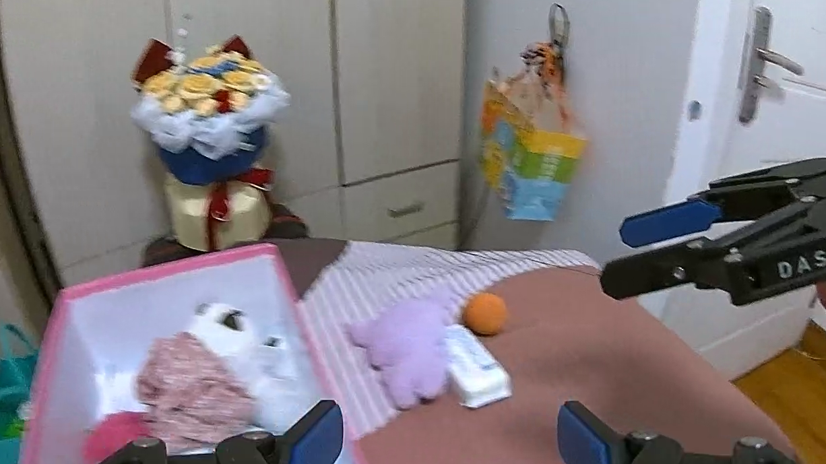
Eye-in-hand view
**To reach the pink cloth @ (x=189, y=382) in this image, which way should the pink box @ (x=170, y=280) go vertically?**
down

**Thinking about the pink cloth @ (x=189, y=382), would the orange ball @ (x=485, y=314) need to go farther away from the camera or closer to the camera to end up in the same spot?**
closer

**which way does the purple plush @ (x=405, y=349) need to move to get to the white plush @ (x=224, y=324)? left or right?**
left

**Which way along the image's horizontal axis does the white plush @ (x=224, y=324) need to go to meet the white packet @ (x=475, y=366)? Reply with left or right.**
right

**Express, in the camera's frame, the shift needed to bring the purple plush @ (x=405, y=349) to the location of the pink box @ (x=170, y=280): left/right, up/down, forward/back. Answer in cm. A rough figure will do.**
left 20 cm; up 6 cm; back 4 cm

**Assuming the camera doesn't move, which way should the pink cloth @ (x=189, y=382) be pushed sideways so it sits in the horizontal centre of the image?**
right

